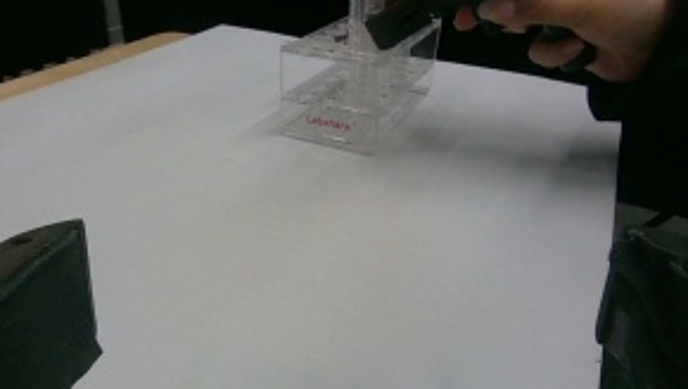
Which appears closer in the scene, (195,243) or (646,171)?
(195,243)

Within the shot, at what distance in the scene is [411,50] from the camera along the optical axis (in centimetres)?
45.9

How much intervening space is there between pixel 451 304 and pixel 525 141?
0.22 metres

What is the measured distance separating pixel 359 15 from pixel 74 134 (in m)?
0.26

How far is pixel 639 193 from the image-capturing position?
1340 mm

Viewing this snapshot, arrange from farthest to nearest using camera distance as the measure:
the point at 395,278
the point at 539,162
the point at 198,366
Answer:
the point at 539,162, the point at 395,278, the point at 198,366

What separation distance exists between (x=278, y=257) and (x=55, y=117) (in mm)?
274

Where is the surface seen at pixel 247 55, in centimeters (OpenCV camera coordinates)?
(-11.4, -16.2, 60.4)

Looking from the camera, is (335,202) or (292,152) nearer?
(335,202)

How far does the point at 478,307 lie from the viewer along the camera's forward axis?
258mm

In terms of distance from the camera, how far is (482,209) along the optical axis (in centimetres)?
33.9

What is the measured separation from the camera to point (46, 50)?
2.26 metres

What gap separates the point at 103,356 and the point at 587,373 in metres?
0.21

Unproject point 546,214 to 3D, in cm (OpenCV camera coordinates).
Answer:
(12.7, 1.3, 33.7)

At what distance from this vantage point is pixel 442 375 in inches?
8.63

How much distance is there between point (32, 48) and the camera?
219.7 cm

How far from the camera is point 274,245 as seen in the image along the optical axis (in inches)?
11.46

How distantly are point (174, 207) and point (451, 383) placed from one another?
196 millimetres

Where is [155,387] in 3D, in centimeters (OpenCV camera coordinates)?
(-7.7, 7.9, 20.1)

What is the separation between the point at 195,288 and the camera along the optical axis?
25.6 centimetres

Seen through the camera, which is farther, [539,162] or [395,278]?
[539,162]

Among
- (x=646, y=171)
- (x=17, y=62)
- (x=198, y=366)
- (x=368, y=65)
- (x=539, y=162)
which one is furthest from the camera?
(x=17, y=62)

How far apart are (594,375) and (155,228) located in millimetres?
237
